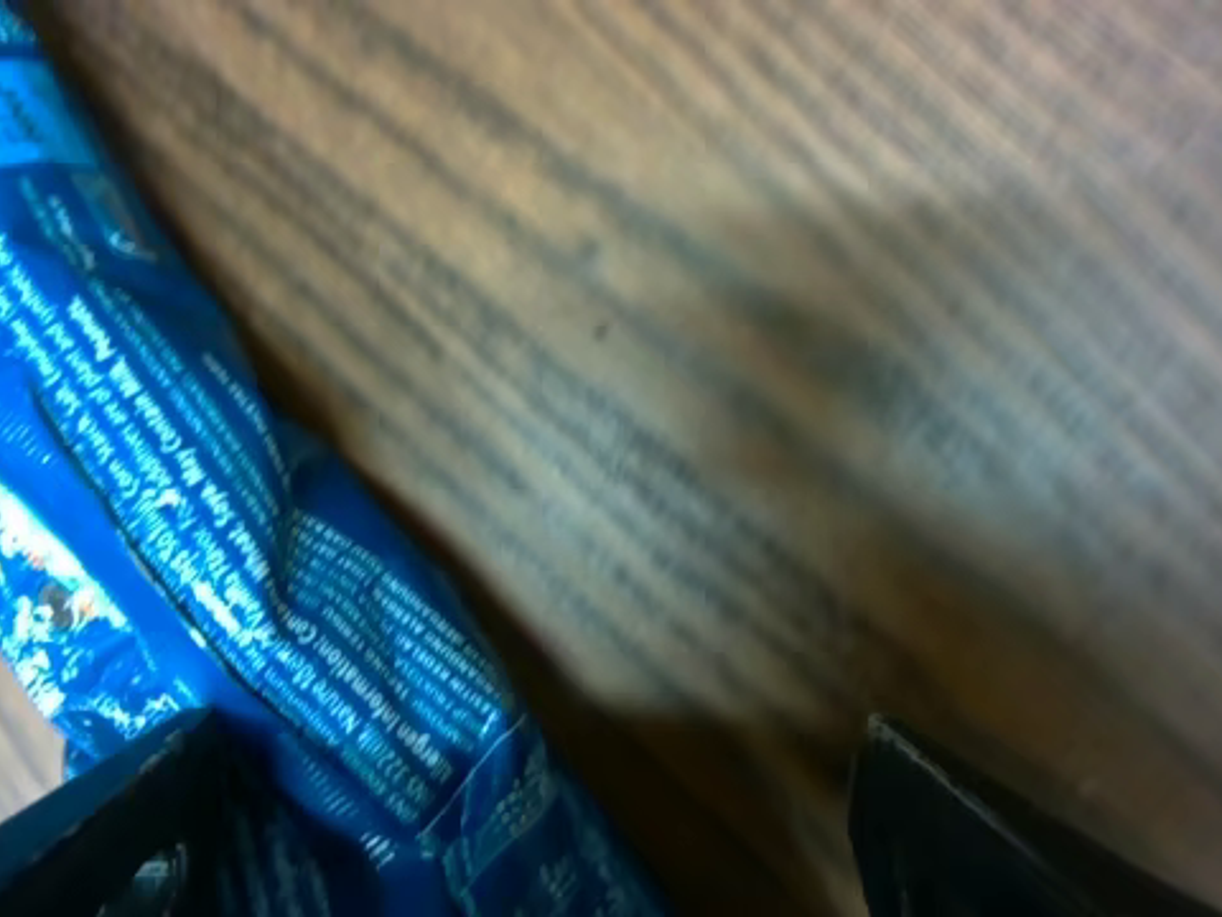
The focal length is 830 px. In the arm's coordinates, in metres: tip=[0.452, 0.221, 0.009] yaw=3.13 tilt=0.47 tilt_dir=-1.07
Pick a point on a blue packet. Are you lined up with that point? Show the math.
Blue packet: at (189, 571)
Where the gripper would land: (534, 757)
Error right in the image ≈ -0.036 m
Error up in the image ≈ 0.023 m
Image right, in the arm's axes = (cos(yaw), sin(yaw)) = (cos(3.13), sin(3.13)) = (-1.000, 0.012)
Image up, in the arm's axes = (-sin(yaw), cos(yaw)) = (-0.012, -1.000)
Move = error right × image right + error up × image up = -0.036 × (-1.000, 0.012) + 0.023 × (-0.012, -1.000) = (0.036, -0.023) m
Target = tip + move = (0.452, 0.221) + (0.036, -0.023) = (0.488, 0.198) m
Length of the move = √(0.036² + (-0.023)²) = 0.043 m
Lined up (within 0.02 m)? 0.043 ≥ 0.02, so no
